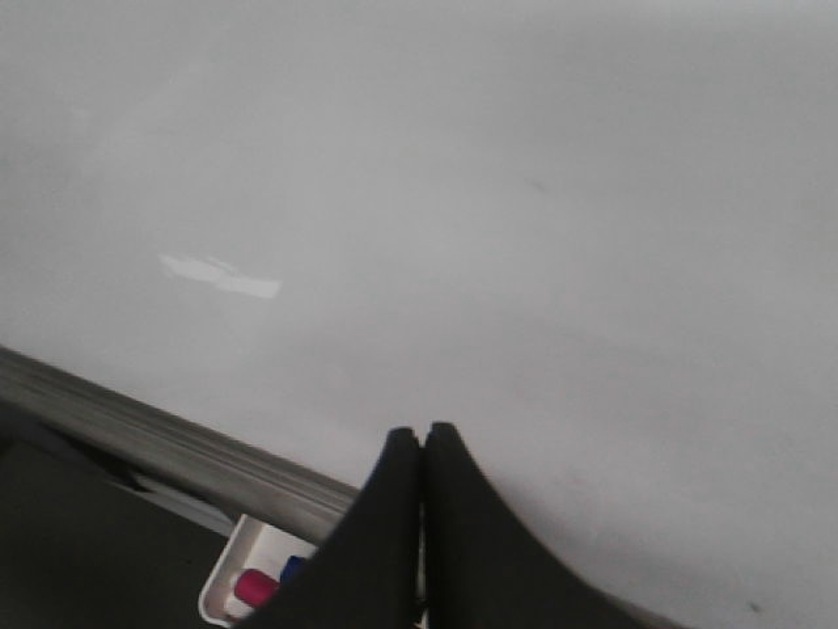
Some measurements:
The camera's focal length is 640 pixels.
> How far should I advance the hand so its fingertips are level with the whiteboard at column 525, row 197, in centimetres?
around 8.2 centimetres
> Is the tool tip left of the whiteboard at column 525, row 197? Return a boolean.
true
